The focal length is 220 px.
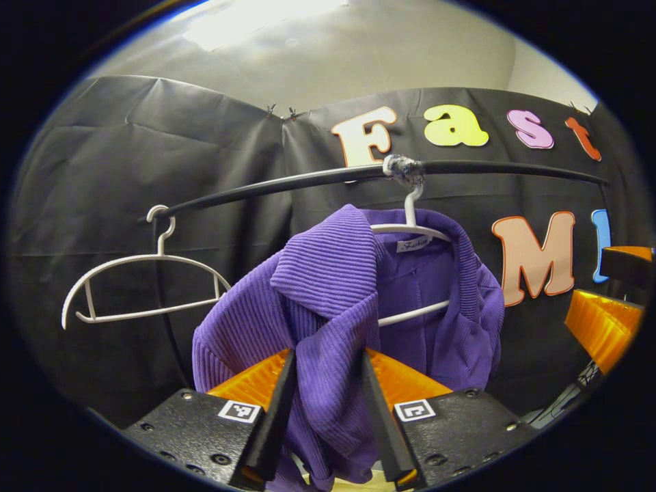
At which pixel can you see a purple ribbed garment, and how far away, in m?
[329, 273], 0.130 m

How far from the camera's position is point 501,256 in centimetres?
44.7

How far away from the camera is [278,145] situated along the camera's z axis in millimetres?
814

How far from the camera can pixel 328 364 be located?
111mm

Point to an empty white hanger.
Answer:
[144,287]

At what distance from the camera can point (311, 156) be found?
782 millimetres

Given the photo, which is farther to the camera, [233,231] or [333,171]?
[233,231]

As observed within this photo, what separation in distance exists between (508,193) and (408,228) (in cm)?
52.5

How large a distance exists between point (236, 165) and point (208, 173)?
118mm

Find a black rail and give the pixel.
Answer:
[301, 181]

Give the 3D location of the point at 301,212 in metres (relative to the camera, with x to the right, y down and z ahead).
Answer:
(-0.097, -0.136, 0.775)

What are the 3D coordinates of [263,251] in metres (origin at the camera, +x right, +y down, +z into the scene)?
(-0.206, 0.018, 0.674)

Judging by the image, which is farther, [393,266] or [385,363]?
[393,266]

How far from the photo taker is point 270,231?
2.332 ft

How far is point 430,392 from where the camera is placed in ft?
0.231

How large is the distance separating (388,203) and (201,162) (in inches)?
22.64

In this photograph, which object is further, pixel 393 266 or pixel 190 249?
pixel 190 249

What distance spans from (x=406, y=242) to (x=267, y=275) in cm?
13.7

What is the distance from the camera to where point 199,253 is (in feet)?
1.611

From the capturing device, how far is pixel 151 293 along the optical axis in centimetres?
36.9
